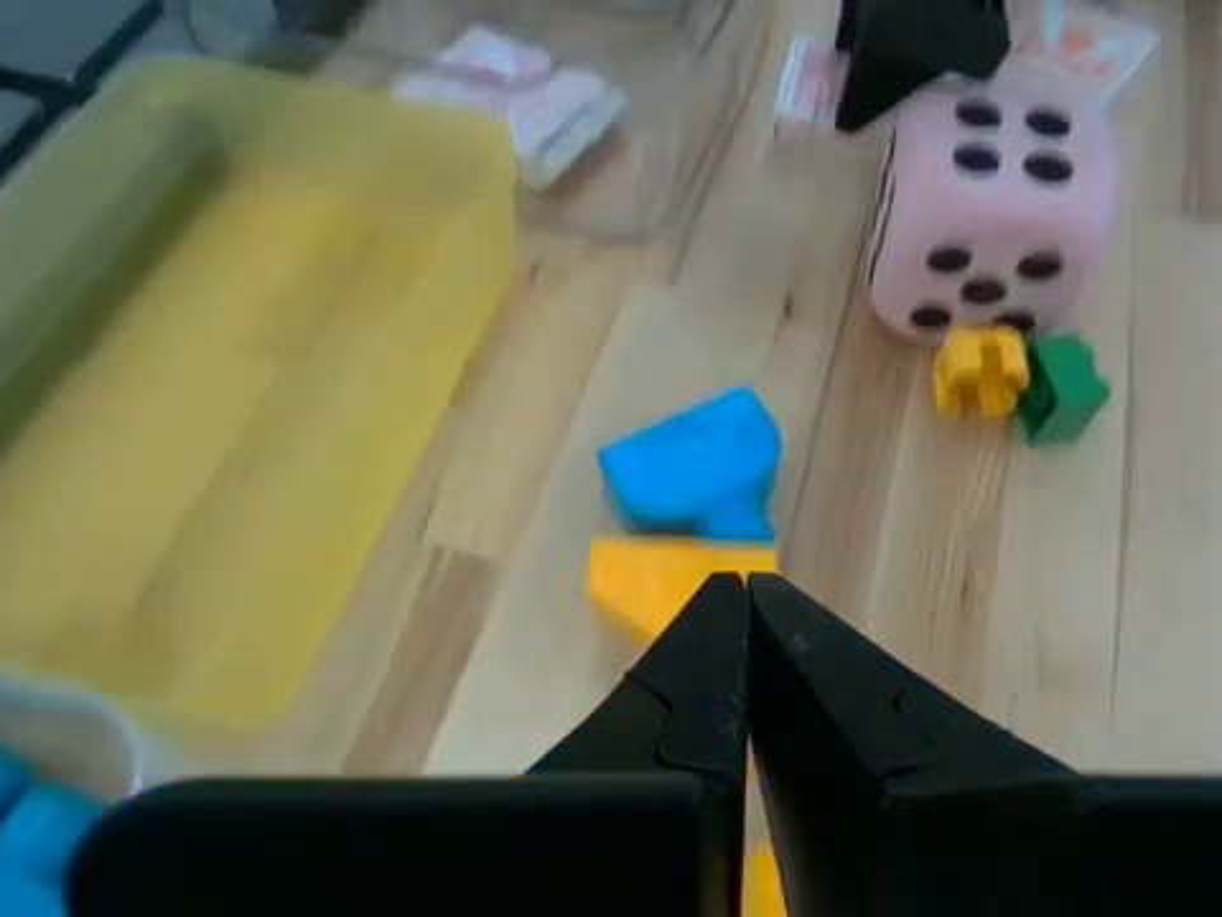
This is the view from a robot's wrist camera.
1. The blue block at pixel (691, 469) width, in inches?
Approximately 2.4 in.
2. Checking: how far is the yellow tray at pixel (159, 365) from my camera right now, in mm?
Estimated at 358 mm.
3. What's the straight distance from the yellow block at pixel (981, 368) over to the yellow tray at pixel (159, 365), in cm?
34.7 cm or so.
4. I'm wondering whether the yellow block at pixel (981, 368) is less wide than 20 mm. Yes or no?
No.
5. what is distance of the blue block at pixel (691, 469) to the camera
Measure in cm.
29.4 cm or so.
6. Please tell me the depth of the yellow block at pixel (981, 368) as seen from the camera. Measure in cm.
Somewhere near 32.1 cm.
